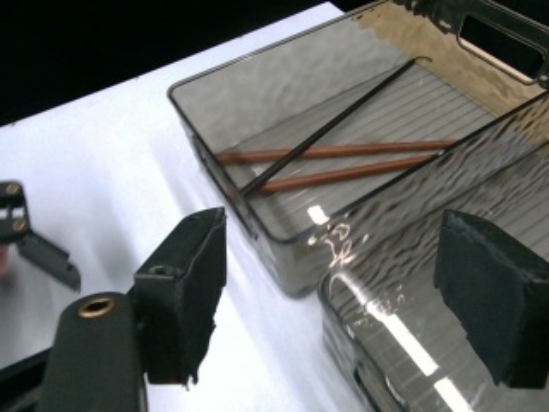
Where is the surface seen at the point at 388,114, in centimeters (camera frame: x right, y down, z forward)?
(10.3, -8.3, 33.0)

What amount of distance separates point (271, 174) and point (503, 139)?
16.0cm

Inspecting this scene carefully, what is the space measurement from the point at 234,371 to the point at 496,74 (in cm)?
31.7

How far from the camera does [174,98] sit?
267mm

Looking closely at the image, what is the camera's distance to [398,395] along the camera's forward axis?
0.446 feet

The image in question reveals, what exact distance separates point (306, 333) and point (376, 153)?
15.7cm

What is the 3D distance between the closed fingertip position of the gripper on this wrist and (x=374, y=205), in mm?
92

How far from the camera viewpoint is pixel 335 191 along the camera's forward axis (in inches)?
11.25

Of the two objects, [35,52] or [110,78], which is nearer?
[35,52]

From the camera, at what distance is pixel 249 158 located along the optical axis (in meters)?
0.308

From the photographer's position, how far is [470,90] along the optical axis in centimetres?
33.4

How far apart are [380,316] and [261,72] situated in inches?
7.96

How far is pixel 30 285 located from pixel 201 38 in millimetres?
348

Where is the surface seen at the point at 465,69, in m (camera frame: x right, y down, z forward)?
(0.178, -0.127, 0.335)

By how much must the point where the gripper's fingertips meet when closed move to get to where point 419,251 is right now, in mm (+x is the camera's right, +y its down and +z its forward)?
(72, 19, 108)

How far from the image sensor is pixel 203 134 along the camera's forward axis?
30.7 cm

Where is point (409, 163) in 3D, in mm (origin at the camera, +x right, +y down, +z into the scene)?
(107, -33, 289)

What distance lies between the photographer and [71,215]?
30.6 cm

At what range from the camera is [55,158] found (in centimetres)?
34.7

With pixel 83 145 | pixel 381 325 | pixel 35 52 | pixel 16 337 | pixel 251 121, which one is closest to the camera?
pixel 381 325

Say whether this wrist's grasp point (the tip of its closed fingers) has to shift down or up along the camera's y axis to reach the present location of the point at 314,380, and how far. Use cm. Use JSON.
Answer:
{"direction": "down", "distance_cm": 9.1}

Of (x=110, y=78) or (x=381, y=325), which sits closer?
(x=381, y=325)

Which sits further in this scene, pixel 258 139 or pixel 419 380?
pixel 258 139

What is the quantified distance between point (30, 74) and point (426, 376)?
475 millimetres

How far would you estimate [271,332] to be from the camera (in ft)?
0.759

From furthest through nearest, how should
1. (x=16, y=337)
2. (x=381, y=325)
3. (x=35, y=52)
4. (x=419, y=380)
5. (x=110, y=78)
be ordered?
1. (x=110, y=78)
2. (x=35, y=52)
3. (x=16, y=337)
4. (x=381, y=325)
5. (x=419, y=380)

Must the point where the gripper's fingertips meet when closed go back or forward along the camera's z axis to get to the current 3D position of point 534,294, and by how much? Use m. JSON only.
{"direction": "back", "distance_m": 0.049}
